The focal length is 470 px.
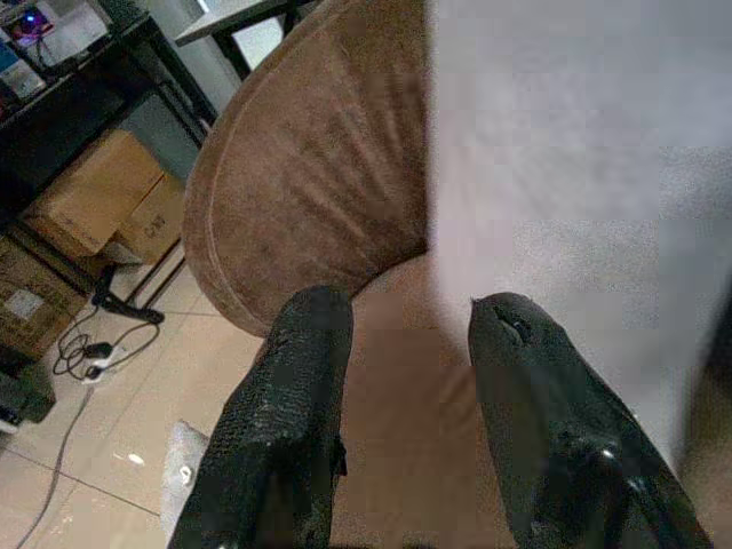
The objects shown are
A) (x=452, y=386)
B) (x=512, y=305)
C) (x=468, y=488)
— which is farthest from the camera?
(x=452, y=386)

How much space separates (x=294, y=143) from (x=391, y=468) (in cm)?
41.4

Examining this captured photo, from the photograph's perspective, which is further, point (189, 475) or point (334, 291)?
point (189, 475)

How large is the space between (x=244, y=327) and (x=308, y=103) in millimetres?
326

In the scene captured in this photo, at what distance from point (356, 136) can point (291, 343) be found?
581 mm

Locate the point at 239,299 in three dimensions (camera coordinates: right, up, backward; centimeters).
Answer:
(-17.6, -3.3, -63.0)

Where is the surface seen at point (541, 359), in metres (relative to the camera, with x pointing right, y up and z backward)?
(0.027, -0.013, -0.072)

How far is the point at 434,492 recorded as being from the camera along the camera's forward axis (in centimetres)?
43.9

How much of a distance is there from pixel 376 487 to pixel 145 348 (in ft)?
4.25

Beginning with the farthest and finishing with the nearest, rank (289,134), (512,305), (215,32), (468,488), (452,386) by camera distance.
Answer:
1. (215,32)
2. (289,134)
3. (452,386)
4. (468,488)
5. (512,305)

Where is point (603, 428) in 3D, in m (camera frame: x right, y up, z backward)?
(0.031, -0.020, -0.062)

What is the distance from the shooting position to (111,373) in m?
1.51

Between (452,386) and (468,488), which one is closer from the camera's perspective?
(468,488)

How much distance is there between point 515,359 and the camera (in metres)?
0.07

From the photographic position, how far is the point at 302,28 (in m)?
0.63

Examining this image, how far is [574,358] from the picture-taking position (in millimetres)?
71

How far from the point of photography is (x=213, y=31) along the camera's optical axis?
0.84 metres

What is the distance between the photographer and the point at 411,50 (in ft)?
1.86

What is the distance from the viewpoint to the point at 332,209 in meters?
0.64

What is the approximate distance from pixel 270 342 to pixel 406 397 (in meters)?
0.46

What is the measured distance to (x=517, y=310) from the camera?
0.08 m

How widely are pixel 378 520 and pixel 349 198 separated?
399 mm

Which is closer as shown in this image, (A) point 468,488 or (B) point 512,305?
(B) point 512,305
